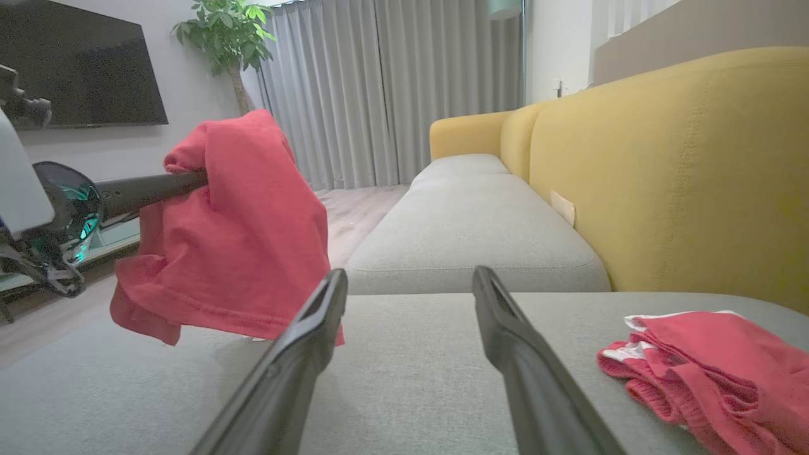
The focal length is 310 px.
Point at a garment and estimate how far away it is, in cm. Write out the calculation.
Position in the image: (241, 240)
Opposite edges: (196, 326), (283, 133)
Size in pixels = √((283 − 196)² + (326 − 133)²) = 212 px
Actual size ≈ 16.1 cm
Depth = focal length × actual size ÷ size in pixels = 310 × 16.1 ÷ 212 = 23.5 cm
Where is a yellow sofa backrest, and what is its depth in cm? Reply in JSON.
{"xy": [682, 171], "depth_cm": 44.9}
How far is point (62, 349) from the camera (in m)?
0.421
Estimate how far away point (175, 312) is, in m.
0.204
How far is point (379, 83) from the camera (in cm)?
344.7
